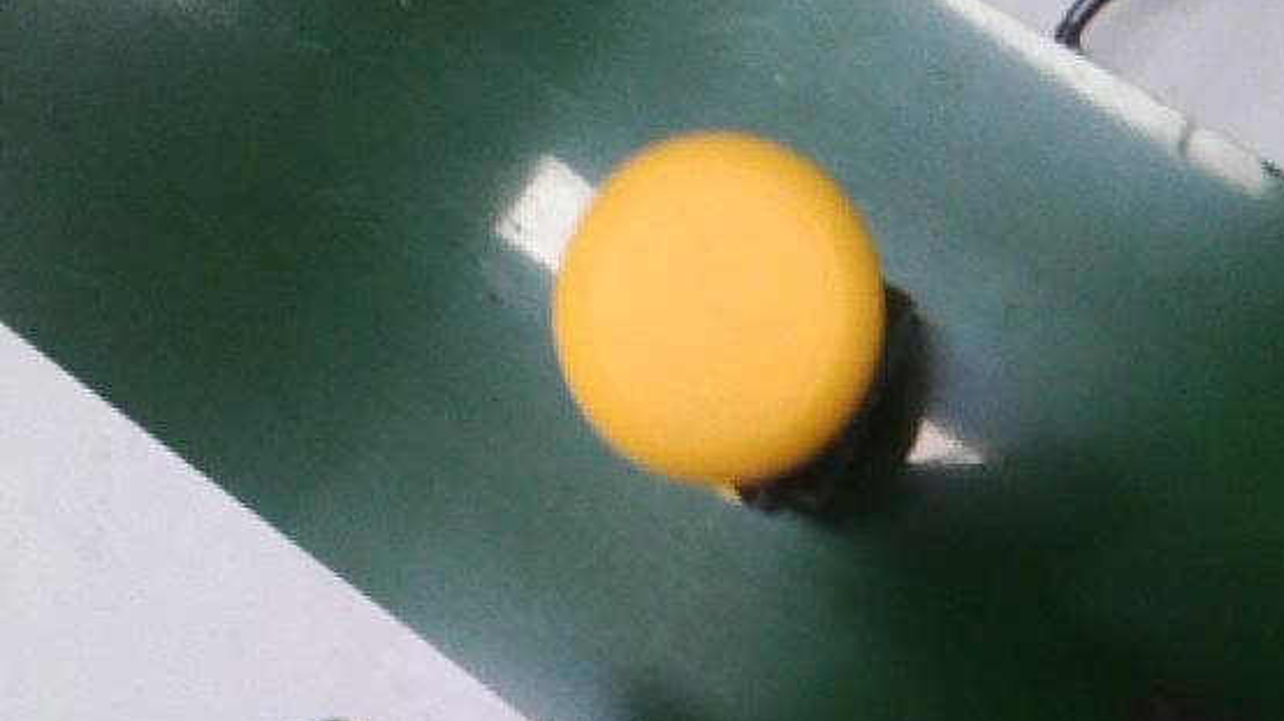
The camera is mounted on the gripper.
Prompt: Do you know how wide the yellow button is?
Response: That'd be about 3.5 cm.

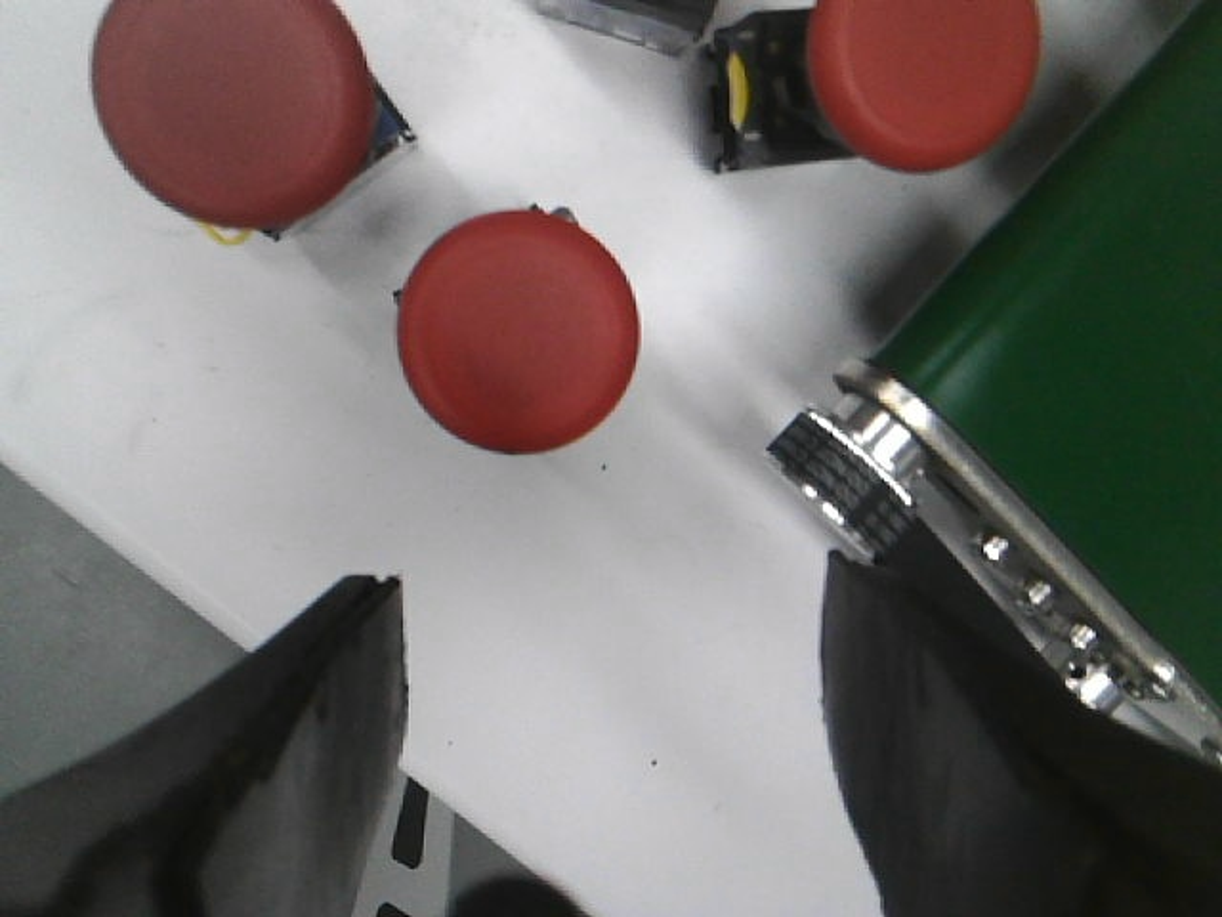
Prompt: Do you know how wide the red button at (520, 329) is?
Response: That'd be about 3.8 cm.

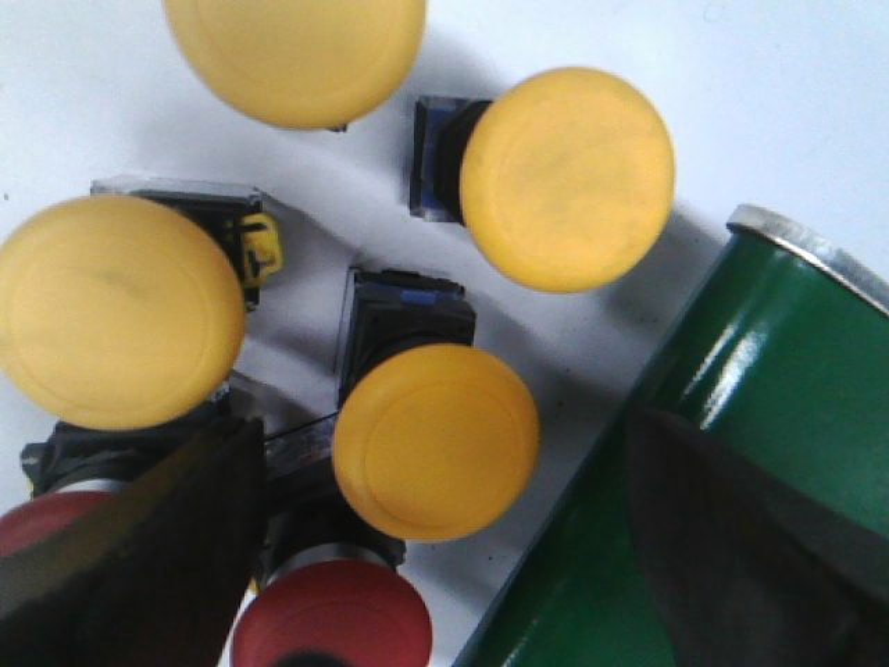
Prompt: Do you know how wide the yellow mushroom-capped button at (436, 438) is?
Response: That'd be about 3.8 cm.

